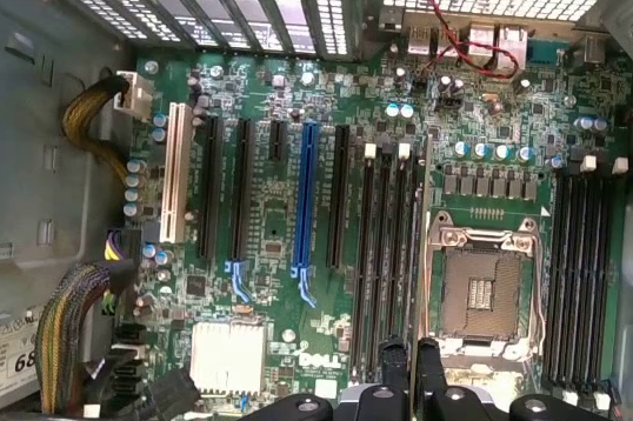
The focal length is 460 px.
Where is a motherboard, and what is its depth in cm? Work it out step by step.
Position in the image: (321, 209)
Endpoints: (141, 260), (620, 248)
Size in the image = √((620 − 141)² + (260 − 248)²) = 479 px
Real size ≈ 30.4 cm
Depth = focal length × real size ÷ size in the image = 460 × 30.4 ÷ 479 = 29.2 cm
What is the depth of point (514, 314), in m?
0.297
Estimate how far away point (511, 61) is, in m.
0.268
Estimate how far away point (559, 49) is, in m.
0.291
